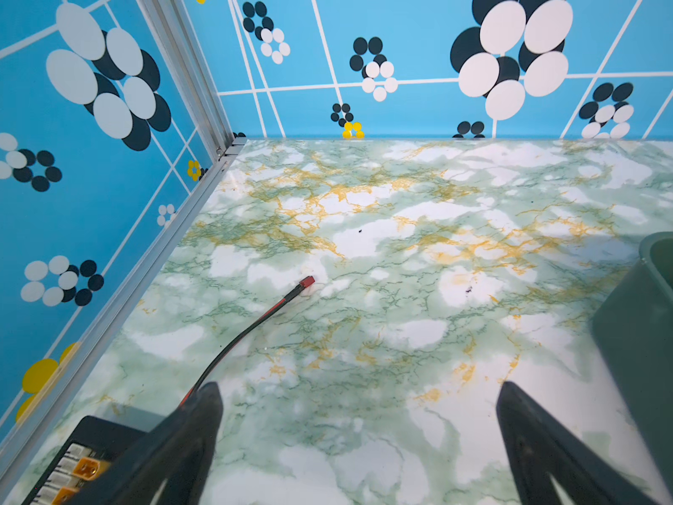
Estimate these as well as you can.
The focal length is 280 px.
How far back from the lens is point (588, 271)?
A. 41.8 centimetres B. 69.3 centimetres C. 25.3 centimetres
C
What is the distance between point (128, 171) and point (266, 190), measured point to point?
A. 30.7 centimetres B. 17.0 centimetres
B
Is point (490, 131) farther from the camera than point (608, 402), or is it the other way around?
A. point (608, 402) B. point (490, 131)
B
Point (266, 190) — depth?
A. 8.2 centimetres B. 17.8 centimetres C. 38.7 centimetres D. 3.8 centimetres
C
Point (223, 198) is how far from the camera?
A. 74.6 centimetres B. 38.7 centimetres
B
